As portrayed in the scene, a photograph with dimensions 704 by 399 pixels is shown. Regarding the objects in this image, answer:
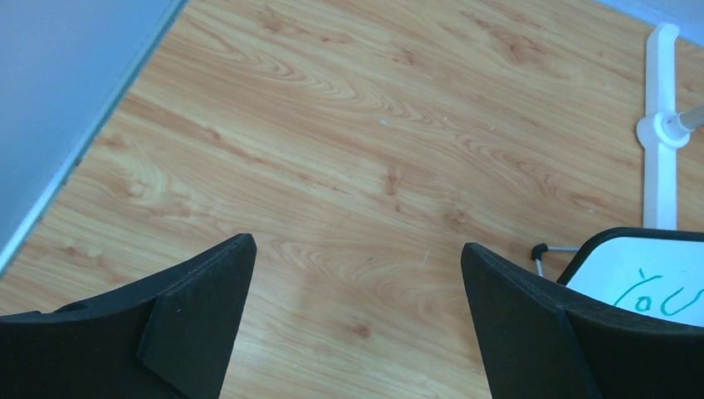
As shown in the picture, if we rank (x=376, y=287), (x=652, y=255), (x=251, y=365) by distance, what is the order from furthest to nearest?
(x=376, y=287), (x=251, y=365), (x=652, y=255)

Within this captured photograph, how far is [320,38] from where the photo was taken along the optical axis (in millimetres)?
466

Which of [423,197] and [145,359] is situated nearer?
[145,359]

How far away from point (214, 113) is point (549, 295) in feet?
1.353

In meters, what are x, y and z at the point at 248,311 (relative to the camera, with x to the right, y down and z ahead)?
(-0.112, 0.110, 0.364)

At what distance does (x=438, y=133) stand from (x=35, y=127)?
440 millimetres

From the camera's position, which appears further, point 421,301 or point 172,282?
point 421,301

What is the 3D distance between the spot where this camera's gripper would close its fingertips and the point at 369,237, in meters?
0.255

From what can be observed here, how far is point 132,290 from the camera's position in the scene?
8.6cm

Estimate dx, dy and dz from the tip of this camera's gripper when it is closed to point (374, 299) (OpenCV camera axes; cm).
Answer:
(1.8, 8.5, 23.6)

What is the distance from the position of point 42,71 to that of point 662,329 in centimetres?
48.6

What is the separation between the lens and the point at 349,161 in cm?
42.5

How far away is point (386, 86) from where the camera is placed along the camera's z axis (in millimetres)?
461

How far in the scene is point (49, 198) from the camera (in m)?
0.371

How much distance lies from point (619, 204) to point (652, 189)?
4.7 cm

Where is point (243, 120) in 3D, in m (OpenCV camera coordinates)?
(-0.134, -0.096, 0.419)

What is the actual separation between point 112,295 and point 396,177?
14.33 inches

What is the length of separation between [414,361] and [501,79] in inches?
15.07

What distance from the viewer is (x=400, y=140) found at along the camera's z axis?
44.3cm

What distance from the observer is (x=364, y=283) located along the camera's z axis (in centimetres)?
38.8

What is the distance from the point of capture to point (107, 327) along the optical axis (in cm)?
6.3

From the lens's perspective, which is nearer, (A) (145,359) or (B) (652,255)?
(A) (145,359)

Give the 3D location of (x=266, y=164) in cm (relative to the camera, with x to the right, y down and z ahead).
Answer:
(-10.4, -4.4, 40.9)

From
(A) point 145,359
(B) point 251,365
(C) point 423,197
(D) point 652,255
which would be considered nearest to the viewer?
(A) point 145,359

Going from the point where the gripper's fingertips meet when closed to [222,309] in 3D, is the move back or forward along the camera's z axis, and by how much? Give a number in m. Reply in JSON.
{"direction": "back", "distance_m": 0.034}

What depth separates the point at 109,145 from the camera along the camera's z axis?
0.388 metres

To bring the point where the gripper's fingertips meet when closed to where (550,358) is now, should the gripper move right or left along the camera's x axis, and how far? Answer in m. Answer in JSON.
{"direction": "right", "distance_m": 0.043}
